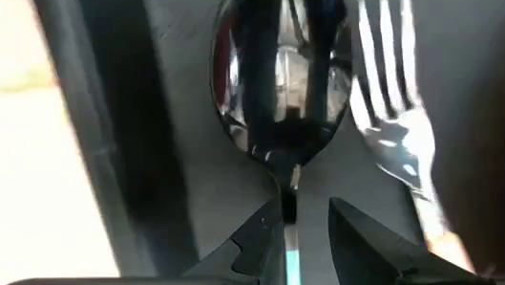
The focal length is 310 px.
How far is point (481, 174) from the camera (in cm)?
12.4
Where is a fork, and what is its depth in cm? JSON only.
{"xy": [396, 131], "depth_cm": 11.1}
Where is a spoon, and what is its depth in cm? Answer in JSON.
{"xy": [282, 40], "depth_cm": 8.4}
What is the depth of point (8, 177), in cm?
10.8
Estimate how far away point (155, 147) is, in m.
0.100
